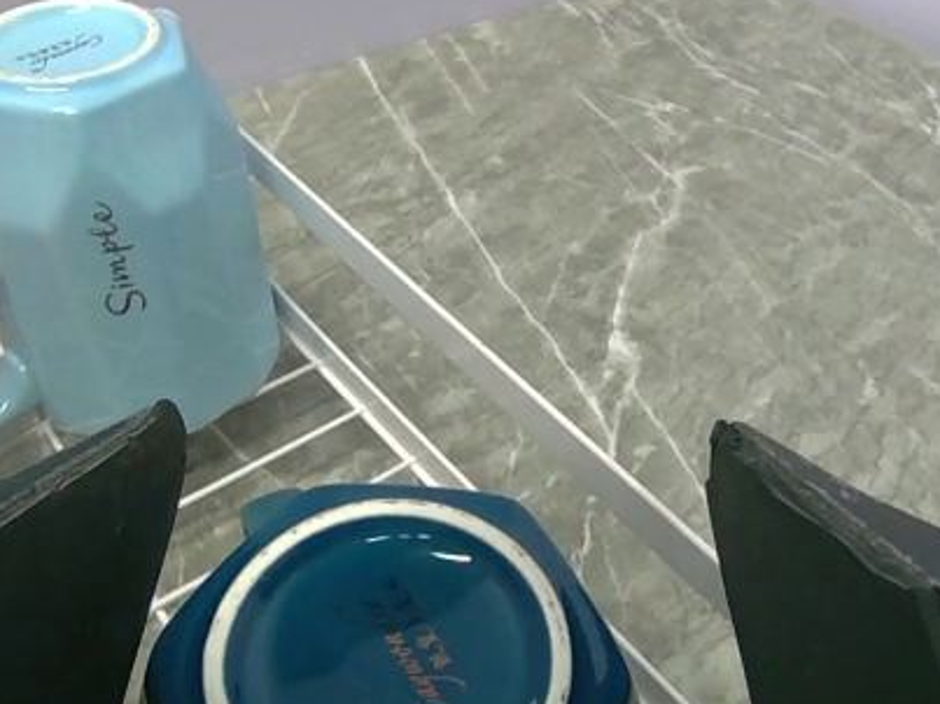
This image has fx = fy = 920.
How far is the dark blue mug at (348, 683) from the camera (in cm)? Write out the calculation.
Actual span ~ 6.1 cm
Opposite edges: (148, 683), (630, 683)
Span in the image = 630 - 148 = 482 px
Distance = focal length * actual span / span in the image = 920 * 6.1 / 482 = 11.6 cm
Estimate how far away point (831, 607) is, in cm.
9.8
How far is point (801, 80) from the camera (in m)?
0.568
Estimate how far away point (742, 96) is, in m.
0.548
